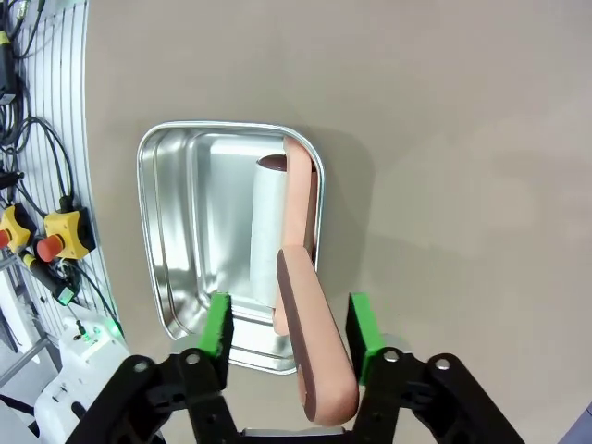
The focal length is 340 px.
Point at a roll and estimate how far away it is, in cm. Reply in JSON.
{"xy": [270, 180], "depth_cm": 19.8}
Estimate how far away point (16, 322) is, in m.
0.70
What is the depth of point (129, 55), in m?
0.24
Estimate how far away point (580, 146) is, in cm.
17.7
